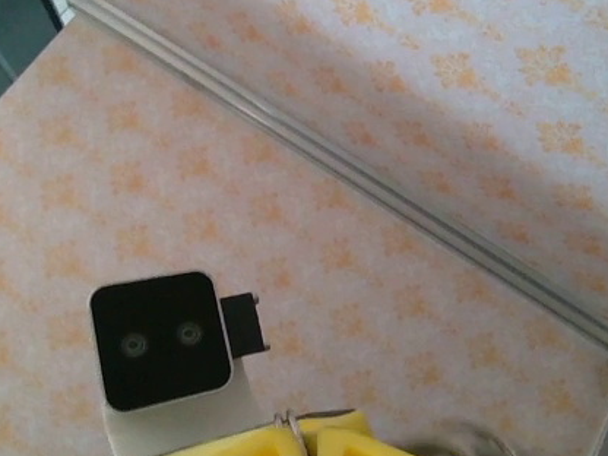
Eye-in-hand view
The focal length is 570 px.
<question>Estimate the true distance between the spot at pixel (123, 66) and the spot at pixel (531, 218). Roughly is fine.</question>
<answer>61 centimeters</answer>
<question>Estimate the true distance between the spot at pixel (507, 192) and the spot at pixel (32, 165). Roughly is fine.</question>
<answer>63 centimeters</answer>
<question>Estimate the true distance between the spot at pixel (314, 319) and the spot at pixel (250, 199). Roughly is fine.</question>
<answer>19 centimeters</answer>
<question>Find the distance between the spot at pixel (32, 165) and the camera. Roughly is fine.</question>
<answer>79 centimeters</answer>
